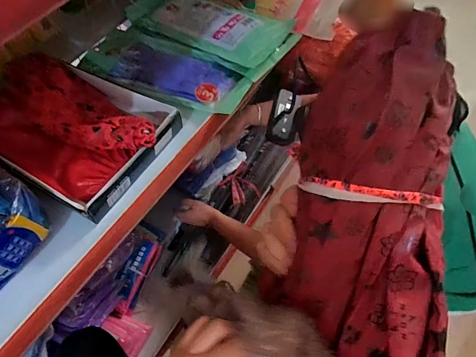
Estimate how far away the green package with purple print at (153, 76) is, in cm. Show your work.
Endpoints: (96, 45), (242, 98)
Physical size: about 33.5 cm
Apparent size = sqrt((242 - 96)^2 + (98 - 45)^2) = 155 px
Focal length: about 330 px
Distance = focal length * physical size / apparent size = 330 * 33.5 / 155 = 71.3 cm
